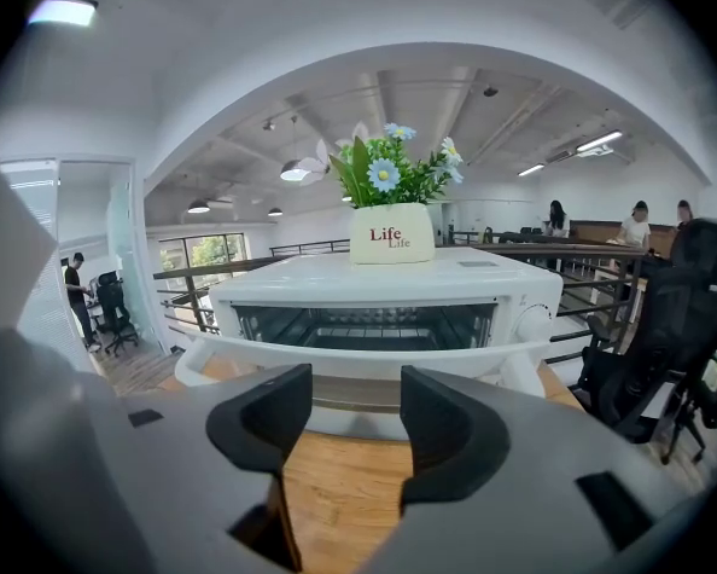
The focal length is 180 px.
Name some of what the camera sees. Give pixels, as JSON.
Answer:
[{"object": "door", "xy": [342, 395]}, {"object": "handle", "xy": [360, 355]}]

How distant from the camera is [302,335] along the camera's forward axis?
1.313ft

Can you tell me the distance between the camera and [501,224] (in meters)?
4.62

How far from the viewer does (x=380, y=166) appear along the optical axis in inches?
6.66

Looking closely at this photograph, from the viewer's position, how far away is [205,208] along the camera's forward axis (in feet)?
11.07

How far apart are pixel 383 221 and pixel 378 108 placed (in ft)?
12.93

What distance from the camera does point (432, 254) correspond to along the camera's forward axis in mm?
233

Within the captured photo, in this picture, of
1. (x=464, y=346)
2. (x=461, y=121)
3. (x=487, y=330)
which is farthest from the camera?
(x=461, y=121)

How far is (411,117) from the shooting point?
8.813ft

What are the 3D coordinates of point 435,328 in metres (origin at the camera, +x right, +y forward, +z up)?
(0.169, 0.382, -0.092)

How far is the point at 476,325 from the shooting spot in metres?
0.20

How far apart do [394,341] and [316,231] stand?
5.82 metres

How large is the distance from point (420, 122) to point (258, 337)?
4.51 meters

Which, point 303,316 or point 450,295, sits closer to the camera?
point 450,295

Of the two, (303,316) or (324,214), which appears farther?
(324,214)

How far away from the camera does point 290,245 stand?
5896 millimetres

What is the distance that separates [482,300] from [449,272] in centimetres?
4.3

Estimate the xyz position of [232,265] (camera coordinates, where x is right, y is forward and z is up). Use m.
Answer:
(-0.905, 1.146, 0.147)
